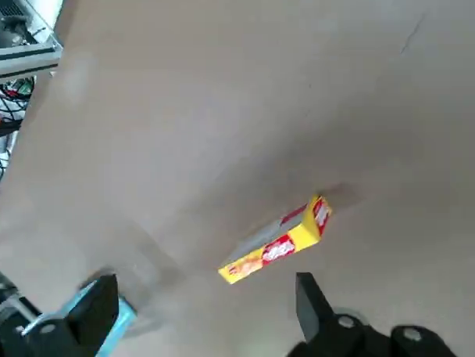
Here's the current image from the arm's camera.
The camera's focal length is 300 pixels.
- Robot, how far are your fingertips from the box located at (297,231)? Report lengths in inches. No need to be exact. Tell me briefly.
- I'd put it at 11 in.
